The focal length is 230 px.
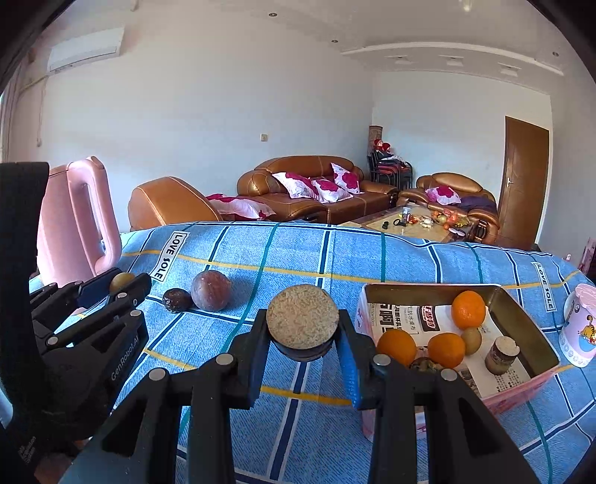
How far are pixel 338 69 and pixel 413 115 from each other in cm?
158.9

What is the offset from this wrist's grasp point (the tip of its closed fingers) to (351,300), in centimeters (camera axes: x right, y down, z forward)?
(5.9, 1.6, 13.7)

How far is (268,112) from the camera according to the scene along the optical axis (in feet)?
7.733

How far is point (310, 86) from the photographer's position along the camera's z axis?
2.611 metres

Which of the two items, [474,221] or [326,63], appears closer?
[474,221]

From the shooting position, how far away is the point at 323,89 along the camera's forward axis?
2776 millimetres

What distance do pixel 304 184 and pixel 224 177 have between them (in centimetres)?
89.0

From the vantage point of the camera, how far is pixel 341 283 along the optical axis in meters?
0.279

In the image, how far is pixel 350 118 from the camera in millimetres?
3372

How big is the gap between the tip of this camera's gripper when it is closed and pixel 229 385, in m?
0.068

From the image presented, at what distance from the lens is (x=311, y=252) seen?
0.305m

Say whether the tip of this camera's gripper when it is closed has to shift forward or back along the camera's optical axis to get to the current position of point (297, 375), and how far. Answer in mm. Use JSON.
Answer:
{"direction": "forward", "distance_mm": 51}

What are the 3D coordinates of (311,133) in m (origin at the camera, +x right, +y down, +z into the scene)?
(0.155, -1.749, 2.912)

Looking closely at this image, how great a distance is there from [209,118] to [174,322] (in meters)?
2.383

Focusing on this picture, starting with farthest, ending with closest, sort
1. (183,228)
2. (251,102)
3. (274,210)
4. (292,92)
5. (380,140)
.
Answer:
(380,140) → (292,92) → (251,102) → (274,210) → (183,228)

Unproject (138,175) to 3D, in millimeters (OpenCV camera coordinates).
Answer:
(-1490, -746, 1624)

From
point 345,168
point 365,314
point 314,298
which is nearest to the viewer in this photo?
point 314,298

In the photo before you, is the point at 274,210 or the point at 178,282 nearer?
the point at 178,282

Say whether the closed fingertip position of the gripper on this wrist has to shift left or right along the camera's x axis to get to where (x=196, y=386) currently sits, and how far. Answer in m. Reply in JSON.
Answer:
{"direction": "left", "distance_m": 0.034}

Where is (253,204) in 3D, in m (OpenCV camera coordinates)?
(-0.307, -0.340, 1.445)

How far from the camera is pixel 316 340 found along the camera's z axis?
0.094m

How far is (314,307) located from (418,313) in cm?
19.4

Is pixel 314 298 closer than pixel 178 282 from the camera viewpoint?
Yes

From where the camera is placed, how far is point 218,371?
0.223 feet

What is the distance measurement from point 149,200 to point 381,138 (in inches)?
166.56

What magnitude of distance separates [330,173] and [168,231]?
2835 mm

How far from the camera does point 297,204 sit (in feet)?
6.454
